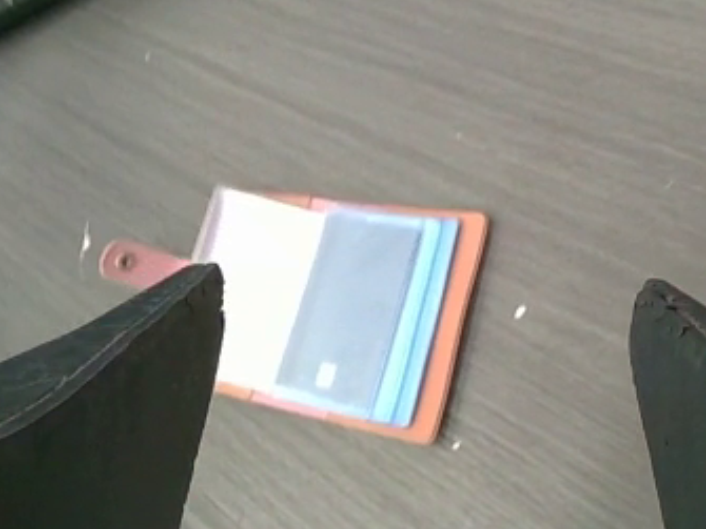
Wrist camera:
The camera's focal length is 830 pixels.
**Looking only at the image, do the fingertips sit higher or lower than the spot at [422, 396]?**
In the image, the fingertips appear higher than the spot at [422, 396].

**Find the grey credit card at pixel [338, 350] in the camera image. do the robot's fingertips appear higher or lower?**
The robot's fingertips are higher in the camera image.

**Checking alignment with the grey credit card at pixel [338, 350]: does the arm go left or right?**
My answer: left.

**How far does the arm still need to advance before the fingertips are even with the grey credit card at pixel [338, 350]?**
About 10.4 cm.

